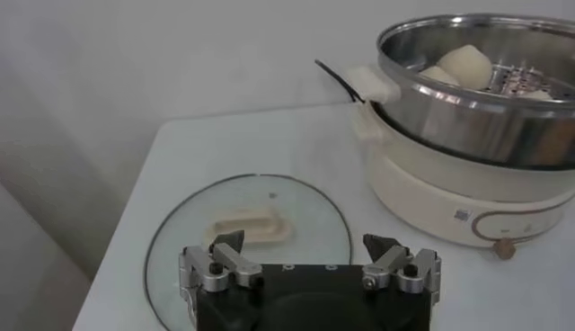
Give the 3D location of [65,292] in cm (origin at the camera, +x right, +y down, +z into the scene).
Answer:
(-51.3, 28.8, 67.0)

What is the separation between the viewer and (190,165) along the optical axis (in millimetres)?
546

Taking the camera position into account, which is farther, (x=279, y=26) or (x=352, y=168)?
(x=279, y=26)

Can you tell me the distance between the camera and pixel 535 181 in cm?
31.1

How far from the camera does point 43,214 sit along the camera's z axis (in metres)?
0.785

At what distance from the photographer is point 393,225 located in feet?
1.419

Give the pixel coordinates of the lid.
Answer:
(181, 243)

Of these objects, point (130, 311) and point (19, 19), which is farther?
point (19, 19)

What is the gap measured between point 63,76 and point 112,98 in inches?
3.59

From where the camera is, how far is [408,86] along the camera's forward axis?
32.5cm

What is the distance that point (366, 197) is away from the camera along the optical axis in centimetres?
47.6

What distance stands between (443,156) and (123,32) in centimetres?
58.1

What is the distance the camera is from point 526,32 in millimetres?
428

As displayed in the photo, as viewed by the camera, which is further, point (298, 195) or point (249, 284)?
point (298, 195)

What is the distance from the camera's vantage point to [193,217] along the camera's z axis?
1.476 ft

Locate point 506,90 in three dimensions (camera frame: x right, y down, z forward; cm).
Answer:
(31.5, -11.1, 42.4)

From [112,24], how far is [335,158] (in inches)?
18.82

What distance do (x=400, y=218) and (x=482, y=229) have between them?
107mm
